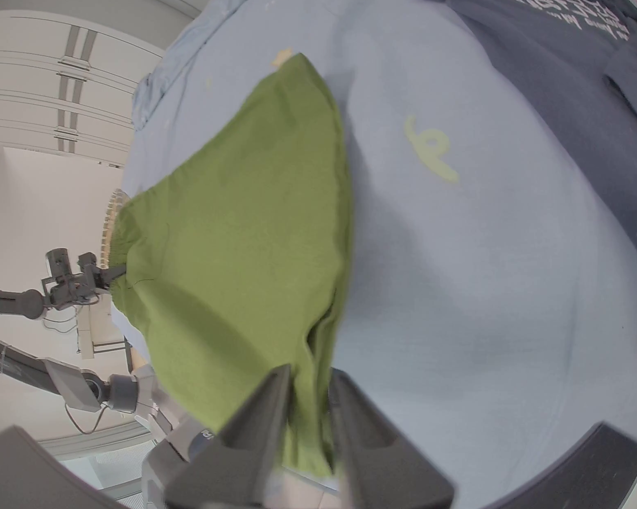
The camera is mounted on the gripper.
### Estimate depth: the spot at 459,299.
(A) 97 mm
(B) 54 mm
A

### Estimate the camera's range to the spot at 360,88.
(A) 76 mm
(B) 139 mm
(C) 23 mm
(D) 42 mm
B

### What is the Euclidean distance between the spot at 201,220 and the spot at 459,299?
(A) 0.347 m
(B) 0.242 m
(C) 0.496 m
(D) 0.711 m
B

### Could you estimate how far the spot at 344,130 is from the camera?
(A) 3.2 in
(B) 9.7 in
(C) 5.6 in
C

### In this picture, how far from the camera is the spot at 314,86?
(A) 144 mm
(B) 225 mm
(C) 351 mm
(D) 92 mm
A

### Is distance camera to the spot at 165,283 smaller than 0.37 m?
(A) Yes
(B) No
A

